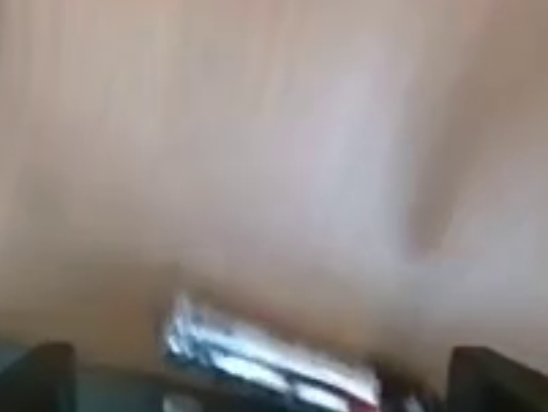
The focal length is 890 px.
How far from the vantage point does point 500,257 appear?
4.63 inches

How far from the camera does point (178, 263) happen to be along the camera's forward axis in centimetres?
11.8

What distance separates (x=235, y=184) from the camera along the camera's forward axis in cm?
11.1

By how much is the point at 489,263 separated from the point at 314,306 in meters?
0.024

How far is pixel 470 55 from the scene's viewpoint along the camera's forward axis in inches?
4.04

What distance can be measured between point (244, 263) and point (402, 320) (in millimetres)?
24

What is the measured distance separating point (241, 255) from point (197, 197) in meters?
0.010

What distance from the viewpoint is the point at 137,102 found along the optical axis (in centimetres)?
10.5

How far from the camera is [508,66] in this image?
10.4cm

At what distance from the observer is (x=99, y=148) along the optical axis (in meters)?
0.108

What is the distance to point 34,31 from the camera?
100 millimetres

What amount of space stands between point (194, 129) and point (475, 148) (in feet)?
0.112

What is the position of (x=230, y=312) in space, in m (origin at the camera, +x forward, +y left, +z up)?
(0.124, 0.006, -0.015)

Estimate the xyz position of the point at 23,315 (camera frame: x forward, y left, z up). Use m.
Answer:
(0.122, 0.036, -0.016)

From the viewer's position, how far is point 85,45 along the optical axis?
10.1 cm

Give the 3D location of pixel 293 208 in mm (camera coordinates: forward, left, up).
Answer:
(113, -2, 0)

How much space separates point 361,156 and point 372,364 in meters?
0.036

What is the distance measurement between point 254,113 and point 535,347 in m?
0.053

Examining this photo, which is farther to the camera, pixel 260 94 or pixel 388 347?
pixel 388 347
